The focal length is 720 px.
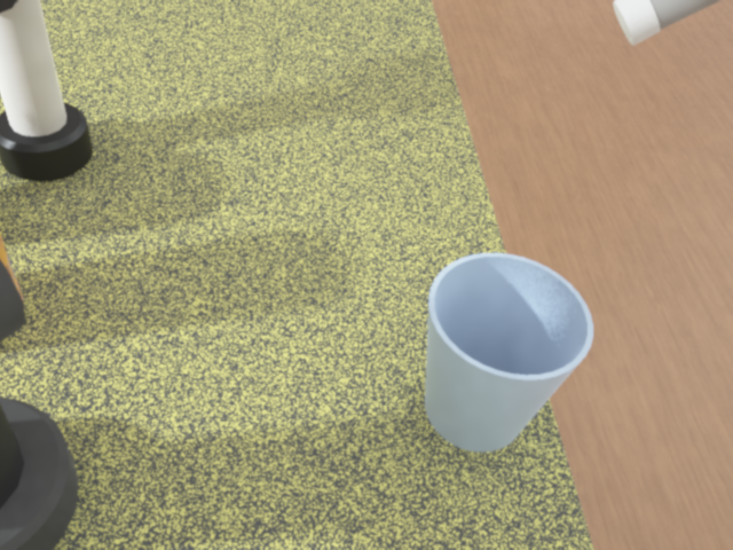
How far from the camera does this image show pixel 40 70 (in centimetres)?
50.6

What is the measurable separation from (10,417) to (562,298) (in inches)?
12.02

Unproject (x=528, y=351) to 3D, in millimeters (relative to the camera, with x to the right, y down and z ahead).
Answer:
(100, 47, 440)

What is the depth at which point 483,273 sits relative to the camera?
1.379ft

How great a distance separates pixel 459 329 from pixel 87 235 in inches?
10.95

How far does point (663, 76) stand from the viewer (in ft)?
8.183

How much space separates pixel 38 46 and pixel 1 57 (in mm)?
25

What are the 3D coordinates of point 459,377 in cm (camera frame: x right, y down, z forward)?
(4.9, 5.4, 37.5)

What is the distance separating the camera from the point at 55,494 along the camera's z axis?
0.352 meters

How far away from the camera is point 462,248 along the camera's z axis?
554 mm

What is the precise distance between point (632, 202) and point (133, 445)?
1.819 metres

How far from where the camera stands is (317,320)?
1.603 ft

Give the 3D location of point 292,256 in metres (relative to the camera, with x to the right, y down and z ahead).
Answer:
(-0.054, -0.014, 0.528)

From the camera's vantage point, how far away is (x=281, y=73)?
698 mm

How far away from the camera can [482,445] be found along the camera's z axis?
0.422 meters

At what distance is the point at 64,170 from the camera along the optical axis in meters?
0.552
